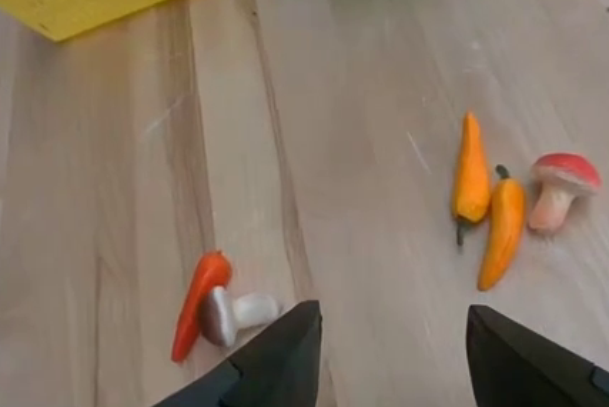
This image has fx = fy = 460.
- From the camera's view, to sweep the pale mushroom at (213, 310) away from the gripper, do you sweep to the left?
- Yes
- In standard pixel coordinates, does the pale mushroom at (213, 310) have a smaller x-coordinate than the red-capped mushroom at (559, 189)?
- Yes
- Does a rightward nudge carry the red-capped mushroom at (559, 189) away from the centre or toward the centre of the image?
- Away from the centre
